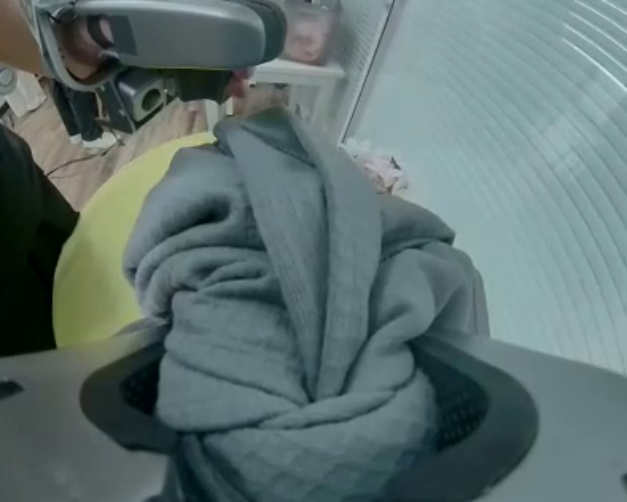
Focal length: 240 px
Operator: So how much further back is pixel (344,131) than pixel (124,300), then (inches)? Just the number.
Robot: 19.0
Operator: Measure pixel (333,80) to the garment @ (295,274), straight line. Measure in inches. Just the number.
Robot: 39.8
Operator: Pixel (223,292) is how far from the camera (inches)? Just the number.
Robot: 3.2
